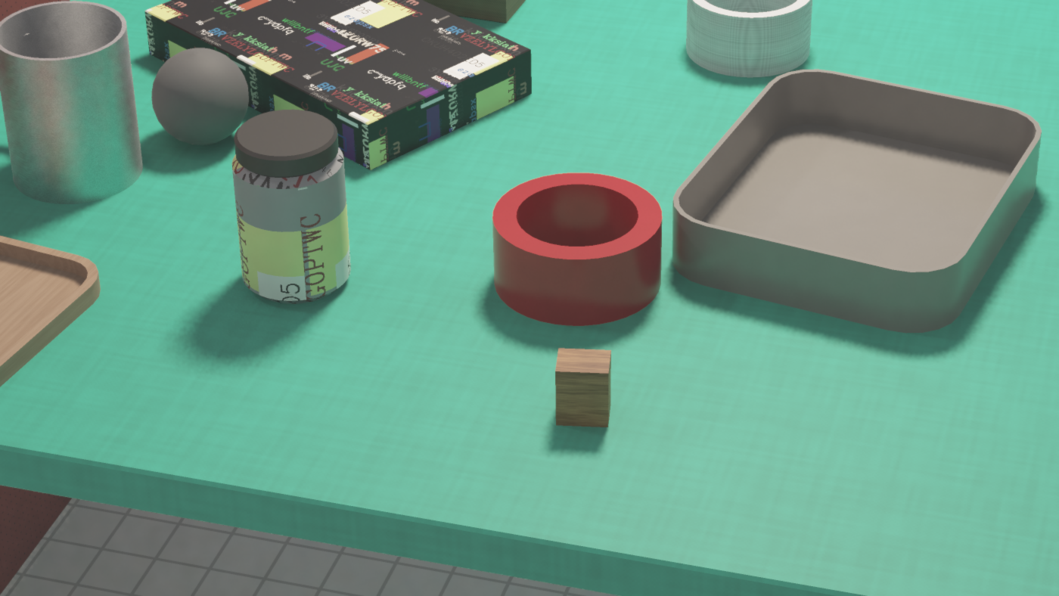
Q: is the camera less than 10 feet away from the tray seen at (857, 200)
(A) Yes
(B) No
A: A
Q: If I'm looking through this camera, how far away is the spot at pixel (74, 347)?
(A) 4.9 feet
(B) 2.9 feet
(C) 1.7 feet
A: A
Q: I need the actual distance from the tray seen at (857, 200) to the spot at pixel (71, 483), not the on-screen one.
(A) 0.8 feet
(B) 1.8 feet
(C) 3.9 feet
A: B
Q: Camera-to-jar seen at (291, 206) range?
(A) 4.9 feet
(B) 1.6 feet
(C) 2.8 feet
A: A
